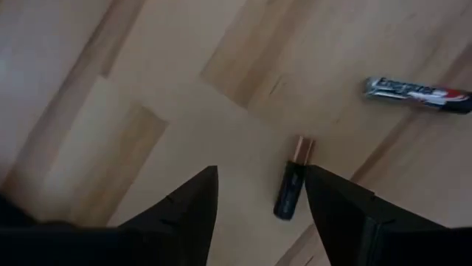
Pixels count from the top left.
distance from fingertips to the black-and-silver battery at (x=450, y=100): 88 millimetres
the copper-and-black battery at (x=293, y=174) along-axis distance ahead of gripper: 10 millimetres
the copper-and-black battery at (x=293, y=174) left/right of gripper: right
